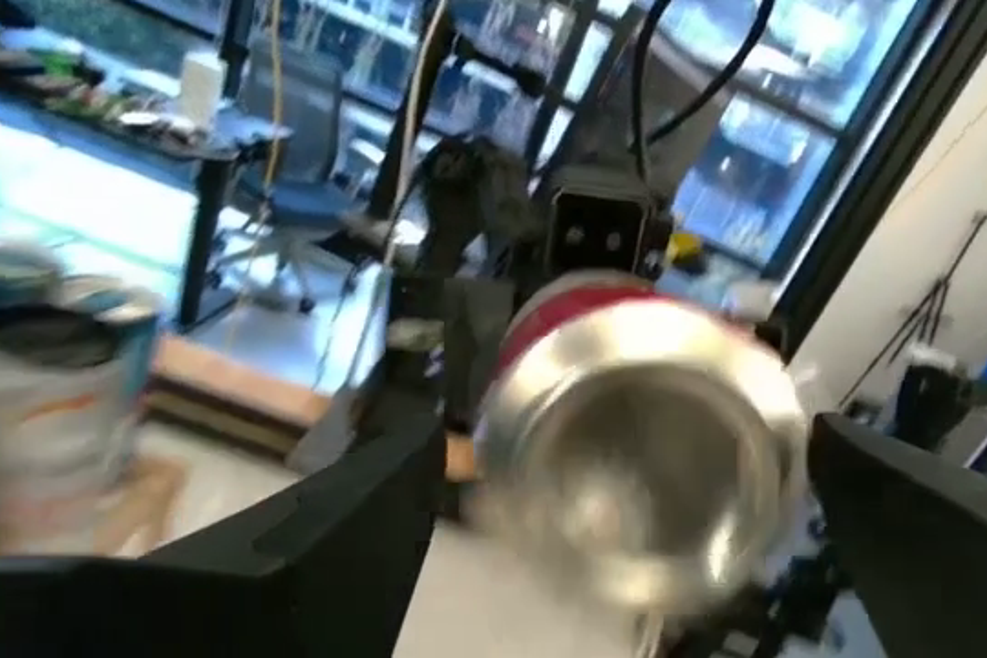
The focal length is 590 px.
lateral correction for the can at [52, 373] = left
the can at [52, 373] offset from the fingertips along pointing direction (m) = 0.133
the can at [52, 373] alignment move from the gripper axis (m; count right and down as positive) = (-0.232, 0.046)
